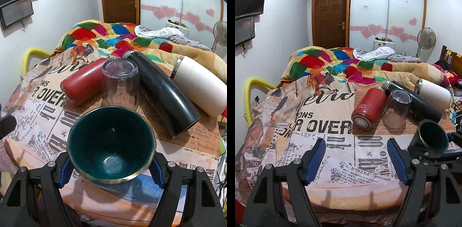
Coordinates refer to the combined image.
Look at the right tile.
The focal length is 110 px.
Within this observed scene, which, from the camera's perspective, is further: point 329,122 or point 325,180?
point 329,122

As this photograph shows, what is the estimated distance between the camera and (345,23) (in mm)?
1486

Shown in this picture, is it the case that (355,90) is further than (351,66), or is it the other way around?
(351,66)

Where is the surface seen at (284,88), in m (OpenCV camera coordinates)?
(-0.430, -0.162, 0.607)

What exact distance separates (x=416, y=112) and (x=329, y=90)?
36.2 centimetres

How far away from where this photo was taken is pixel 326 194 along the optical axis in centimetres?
16.3

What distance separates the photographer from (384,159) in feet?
0.69

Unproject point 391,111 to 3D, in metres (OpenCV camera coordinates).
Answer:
(0.103, -0.004, 0.243)

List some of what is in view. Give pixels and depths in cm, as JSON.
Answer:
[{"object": "tablecloth", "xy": [325, 122], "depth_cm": 29.1}]

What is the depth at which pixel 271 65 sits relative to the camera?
1.12 m

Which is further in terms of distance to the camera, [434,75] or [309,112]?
[434,75]

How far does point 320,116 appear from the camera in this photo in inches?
12.11

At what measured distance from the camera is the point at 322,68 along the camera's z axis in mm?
641

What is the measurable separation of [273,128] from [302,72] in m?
0.39

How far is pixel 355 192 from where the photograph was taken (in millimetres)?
165

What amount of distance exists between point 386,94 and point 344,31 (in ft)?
8.50

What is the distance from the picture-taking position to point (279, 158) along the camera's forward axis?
245 mm

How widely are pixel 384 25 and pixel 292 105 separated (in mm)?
2097
